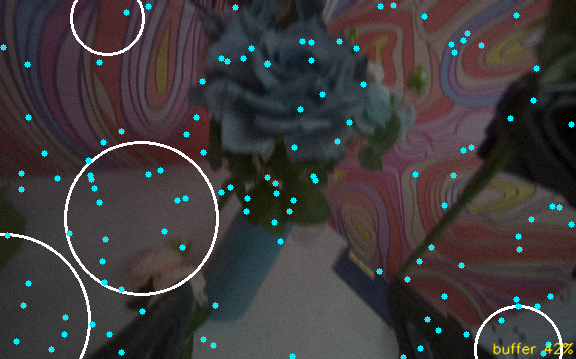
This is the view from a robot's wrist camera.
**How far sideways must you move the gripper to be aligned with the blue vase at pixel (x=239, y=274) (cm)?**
Left by 7.2 cm

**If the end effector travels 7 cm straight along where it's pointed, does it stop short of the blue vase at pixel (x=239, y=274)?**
Yep

